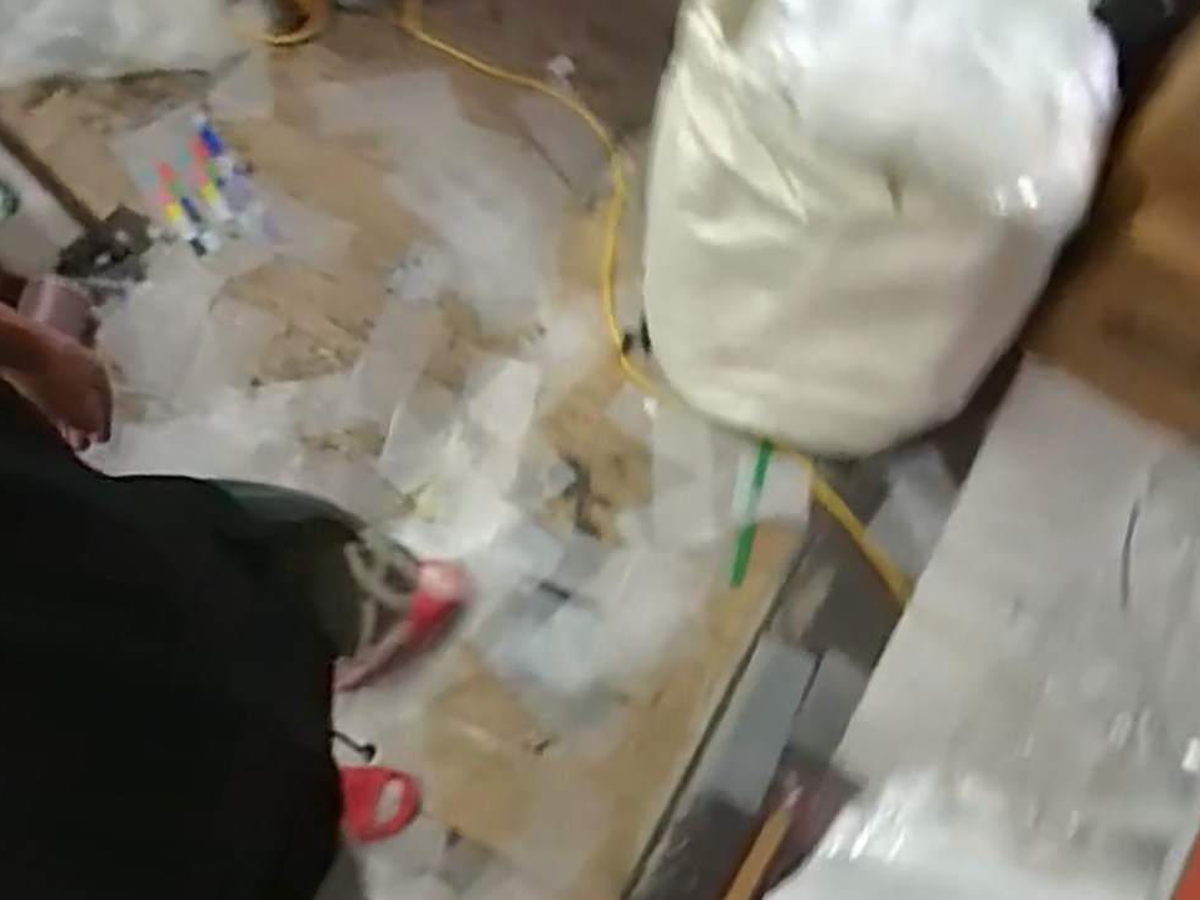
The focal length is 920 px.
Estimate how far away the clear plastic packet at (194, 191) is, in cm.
161.8
